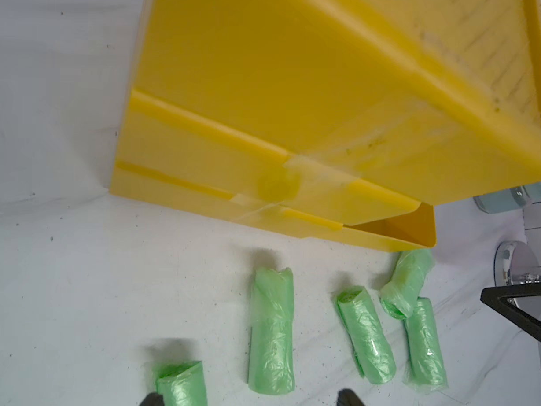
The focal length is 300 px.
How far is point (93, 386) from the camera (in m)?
0.23
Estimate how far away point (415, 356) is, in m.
0.39
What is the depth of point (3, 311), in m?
0.21
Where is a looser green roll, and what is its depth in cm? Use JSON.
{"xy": [374, 355], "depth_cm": 33.9}
